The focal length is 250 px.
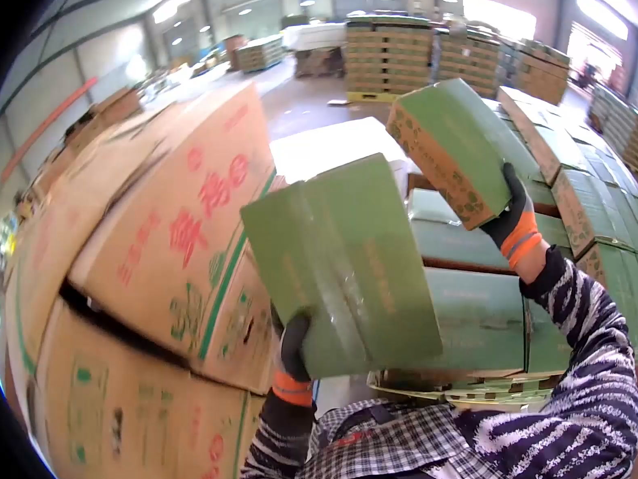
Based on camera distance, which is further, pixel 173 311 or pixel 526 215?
pixel 173 311

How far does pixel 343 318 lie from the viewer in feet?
0.92

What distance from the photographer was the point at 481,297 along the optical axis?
0.38 m

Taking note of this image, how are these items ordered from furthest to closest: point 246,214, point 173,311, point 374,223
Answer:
point 173,311
point 246,214
point 374,223

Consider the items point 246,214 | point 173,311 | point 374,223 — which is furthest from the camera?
point 173,311

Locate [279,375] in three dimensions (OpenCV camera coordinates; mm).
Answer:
(-61, 189, 311)

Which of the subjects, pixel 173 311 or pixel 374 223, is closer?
pixel 374 223

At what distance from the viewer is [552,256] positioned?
231 mm

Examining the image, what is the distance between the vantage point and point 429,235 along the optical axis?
481mm

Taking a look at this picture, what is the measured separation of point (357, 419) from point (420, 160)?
54.0 cm

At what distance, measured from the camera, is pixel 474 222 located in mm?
350

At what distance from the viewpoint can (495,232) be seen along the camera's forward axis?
0.34 metres

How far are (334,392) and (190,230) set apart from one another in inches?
48.20

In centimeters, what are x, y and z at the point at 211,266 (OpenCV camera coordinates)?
(-21.7, 5.3, 46.8)

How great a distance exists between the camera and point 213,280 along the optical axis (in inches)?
18.57

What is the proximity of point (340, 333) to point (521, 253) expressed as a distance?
0.28 m

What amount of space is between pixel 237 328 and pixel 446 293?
0.47 m

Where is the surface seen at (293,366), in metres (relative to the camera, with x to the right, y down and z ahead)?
(-0.039, 0.171, 0.307)

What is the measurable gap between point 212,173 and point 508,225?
538mm

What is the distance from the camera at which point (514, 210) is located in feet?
0.97

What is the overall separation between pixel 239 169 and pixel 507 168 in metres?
0.55

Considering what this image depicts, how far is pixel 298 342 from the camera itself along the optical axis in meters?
0.30

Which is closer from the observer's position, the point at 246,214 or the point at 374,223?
the point at 374,223
